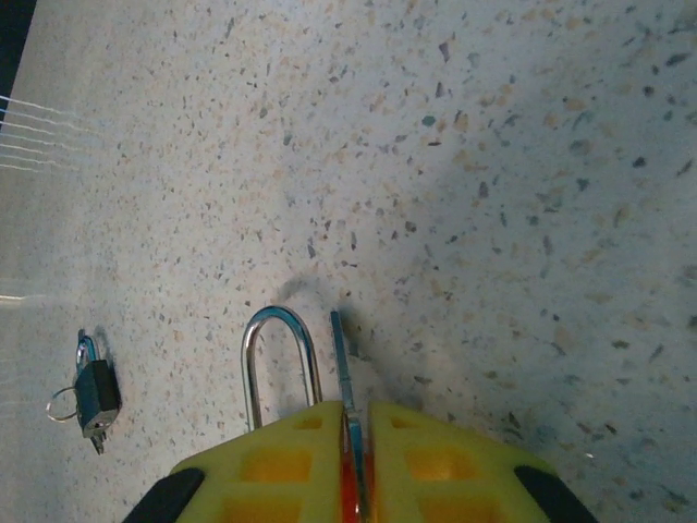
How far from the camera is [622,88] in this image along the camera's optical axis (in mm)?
72

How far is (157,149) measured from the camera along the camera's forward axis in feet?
0.64

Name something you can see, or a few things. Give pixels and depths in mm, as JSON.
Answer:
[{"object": "thin key", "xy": [342, 365], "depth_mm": 102}]

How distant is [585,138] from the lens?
7.6 cm

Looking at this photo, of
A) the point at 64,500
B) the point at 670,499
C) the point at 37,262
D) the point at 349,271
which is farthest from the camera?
the point at 37,262

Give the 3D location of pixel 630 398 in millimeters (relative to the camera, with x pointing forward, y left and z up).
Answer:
(69, -46, -22)

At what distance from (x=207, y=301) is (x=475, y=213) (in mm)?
110

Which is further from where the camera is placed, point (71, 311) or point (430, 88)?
point (71, 311)

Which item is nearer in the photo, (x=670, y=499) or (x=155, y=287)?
(x=670, y=499)

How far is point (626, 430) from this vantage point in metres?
0.07

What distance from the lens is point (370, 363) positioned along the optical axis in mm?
106

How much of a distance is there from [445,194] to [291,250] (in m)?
0.05

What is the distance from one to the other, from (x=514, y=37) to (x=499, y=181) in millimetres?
29

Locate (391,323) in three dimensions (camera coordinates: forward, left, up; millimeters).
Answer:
(103, -10, -14)

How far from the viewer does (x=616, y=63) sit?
7.3 cm

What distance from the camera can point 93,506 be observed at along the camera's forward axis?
234 millimetres

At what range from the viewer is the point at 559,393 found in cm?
7.7

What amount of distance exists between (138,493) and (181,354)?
0.08m
